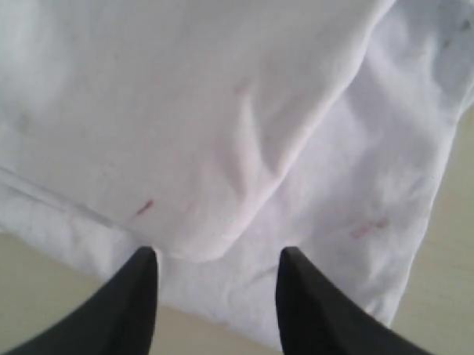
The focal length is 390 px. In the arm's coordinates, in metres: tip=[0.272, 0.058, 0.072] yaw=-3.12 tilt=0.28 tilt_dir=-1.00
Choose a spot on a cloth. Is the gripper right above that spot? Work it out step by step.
Cloth: at (232, 157)
Spot straight below the gripper: (238, 223)
Offset right in the picture ≈ -0.003 m
Offset up in the picture ≈ 0.031 m
Picture right, in the arm's axes = (cos(yaw), sin(yaw)) = (cos(-3.12), sin(-3.12)) = (-1.000, -0.022)
Picture up, in the arm's axes = (-sin(yaw), cos(yaw)) = (0.022, -1.000)
Move = offset right * picture right + offset up * picture up = -0.003 * (-1.000, -0.022) + 0.031 * (0.022, -1.000) = (0.004, -0.031) m
Goal = tip + move = (0.272, 0.058) + (0.004, -0.031) = (0.276, 0.027) m
Length of the move = sqrt(0.004^2 + (-0.031)^2) = 0.031 m
Lined up (within 0.02 m)? 0.031 >= 0.02, so no
